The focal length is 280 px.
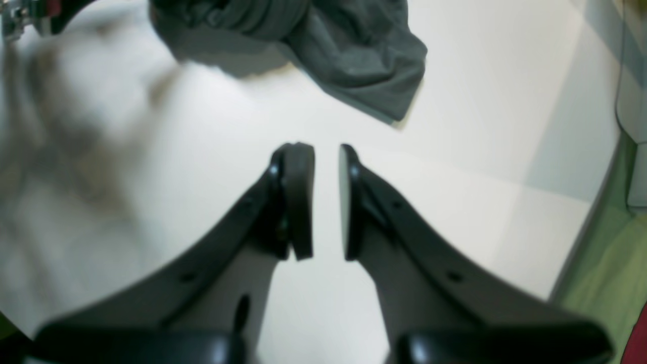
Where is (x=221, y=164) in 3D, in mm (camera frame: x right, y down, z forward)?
(-88, -16, 237)

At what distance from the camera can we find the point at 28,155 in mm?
200

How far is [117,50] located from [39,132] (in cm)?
8.5

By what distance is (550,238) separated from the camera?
0.331m

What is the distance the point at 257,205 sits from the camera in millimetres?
84

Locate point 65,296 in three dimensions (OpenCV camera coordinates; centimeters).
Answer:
(-18.7, 8.2, 19.8)

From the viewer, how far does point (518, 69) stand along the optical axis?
348mm

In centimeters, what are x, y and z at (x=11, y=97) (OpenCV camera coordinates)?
(-23.2, -6.3, 20.1)

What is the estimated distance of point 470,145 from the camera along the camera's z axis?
31.4 centimetres

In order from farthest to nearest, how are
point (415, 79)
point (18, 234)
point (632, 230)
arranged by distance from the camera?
point (632, 230) > point (415, 79) > point (18, 234)

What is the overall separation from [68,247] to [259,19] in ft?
0.760

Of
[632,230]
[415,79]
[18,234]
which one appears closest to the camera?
[18,234]

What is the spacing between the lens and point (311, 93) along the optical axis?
0.878ft

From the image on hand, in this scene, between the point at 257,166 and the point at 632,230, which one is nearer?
the point at 257,166

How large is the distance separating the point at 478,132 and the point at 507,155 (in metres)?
0.047

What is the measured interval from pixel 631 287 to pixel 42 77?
2.219ft

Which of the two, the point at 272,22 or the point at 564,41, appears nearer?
the point at 272,22

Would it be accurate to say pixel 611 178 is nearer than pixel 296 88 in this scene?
No

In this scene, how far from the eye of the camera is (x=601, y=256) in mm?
350

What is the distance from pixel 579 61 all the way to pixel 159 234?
0.558 meters

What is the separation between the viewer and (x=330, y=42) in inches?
10.28

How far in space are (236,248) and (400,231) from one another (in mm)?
42

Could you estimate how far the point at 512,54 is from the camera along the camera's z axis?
34.8 centimetres
